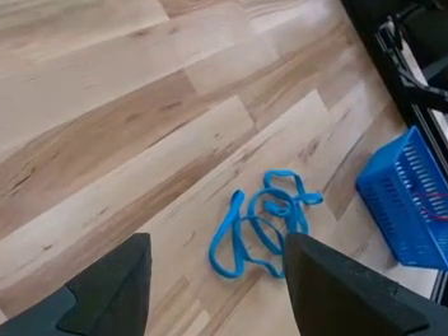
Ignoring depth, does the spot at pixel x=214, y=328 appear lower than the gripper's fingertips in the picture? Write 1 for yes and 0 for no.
1

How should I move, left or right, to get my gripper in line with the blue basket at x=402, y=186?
right

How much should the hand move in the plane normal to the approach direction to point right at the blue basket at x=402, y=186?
right 23.0 cm and down 10.6 cm

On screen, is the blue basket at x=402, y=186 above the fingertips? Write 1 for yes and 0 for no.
1

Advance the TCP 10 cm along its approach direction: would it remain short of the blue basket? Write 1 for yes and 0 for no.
1

